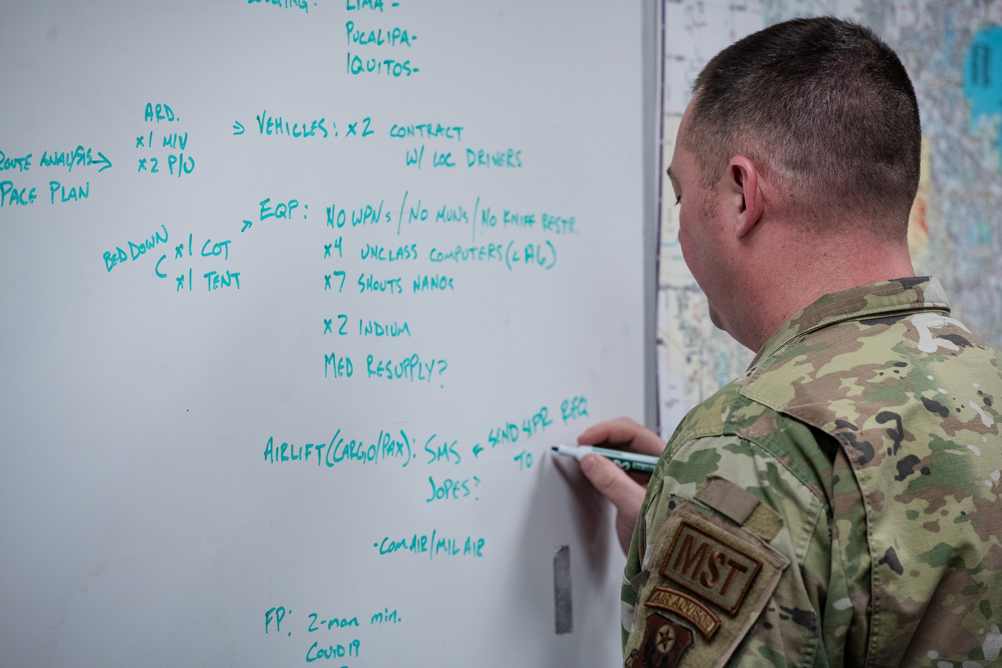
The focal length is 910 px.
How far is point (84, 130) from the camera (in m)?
0.73
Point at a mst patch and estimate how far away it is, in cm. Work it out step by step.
Location: (709, 566)
Opposite edges: (671, 542), (747, 589)
Size in pixels = sqrt((747 - 671)^2 + (589 - 542)^2) = 89 px
Actual size: about 5.9 cm
Depth = focal length * actual size / size in pixels = 910 * 5.9 / 89 = 60.3 cm
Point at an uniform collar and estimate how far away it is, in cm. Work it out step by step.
Location: (858, 308)
Opposite edges: (748, 366), (939, 284)
Size in pixels = sqrt((939 - 748)^2 + (366 - 284)^2) = 208 px
Actual size: about 15.5 cm
Depth = focal length * actual size / size in pixels = 910 * 15.5 / 208 = 67.8 cm
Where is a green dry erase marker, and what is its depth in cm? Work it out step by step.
Location: (613, 456)
Opposite edges: (553, 446), (654, 464)
Size in pixels = sqrt((654 - 553)^2 + (464 - 446)^2) = 103 px
Actual size: about 10.4 cm
Depth = focal length * actual size / size in pixels = 910 * 10.4 / 103 = 91.9 cm
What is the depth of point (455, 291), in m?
0.87
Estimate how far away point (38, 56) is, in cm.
72.0
